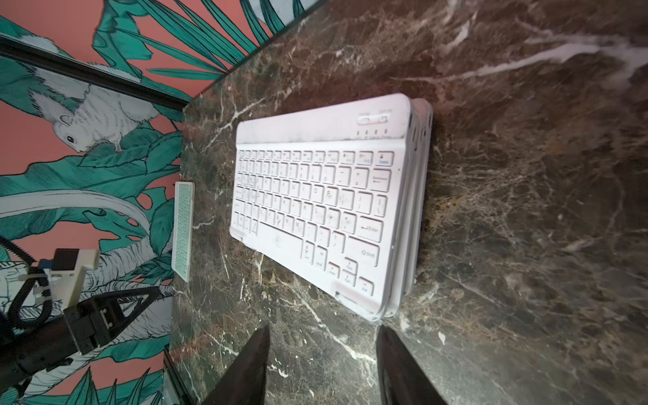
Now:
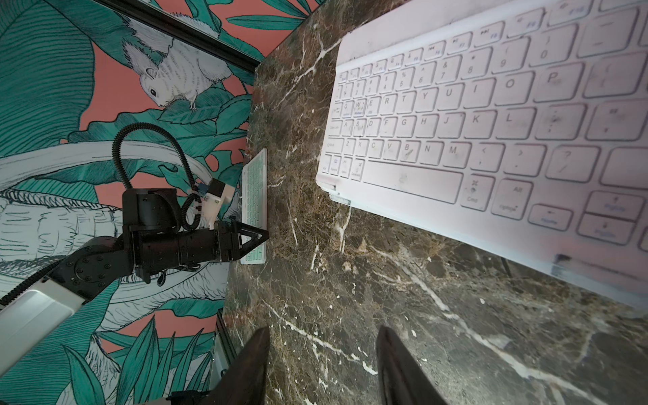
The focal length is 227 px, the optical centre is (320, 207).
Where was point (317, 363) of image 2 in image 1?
hidden
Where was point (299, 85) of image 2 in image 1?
[220, 136]
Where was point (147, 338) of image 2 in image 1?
[83, 392]
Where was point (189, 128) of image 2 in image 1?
[116, 170]
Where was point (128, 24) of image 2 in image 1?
[34, 73]
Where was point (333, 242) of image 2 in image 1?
[254, 276]
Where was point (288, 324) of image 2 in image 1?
[226, 349]
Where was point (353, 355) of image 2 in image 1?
[273, 366]
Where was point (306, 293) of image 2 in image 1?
[238, 320]
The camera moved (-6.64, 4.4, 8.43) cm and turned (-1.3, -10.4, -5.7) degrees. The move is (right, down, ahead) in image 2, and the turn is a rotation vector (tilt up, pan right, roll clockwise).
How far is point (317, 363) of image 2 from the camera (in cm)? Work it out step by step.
In image 1: hidden, so can't triangulate
Depth ≈ 30.9 cm
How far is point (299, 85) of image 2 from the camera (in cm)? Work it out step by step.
In image 1: (220, 136)
Lens distortion: small, but non-square pixels can throw off triangulation
Depth ≈ 42.5 cm
